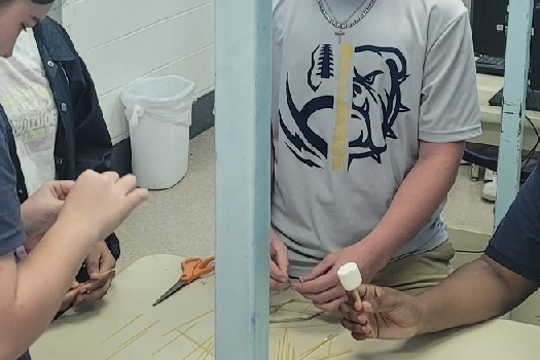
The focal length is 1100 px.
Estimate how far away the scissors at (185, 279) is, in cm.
176.2
